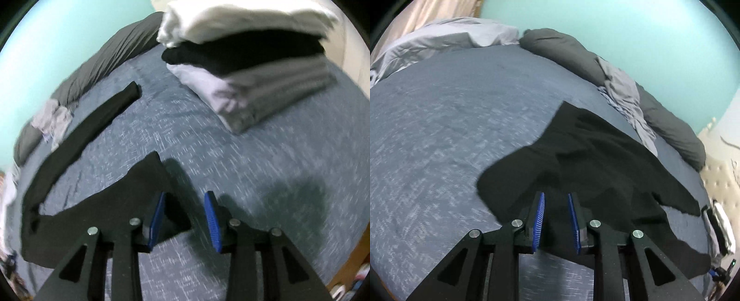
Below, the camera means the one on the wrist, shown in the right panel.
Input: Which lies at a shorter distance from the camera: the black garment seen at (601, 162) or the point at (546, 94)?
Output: the black garment seen at (601, 162)
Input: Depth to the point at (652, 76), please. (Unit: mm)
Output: 859mm
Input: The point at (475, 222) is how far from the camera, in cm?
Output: 13.6cm
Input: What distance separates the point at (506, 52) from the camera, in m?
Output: 0.608m
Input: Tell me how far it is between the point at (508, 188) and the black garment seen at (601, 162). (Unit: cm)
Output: 19.6cm
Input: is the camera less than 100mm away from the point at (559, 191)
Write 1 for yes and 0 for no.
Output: 0
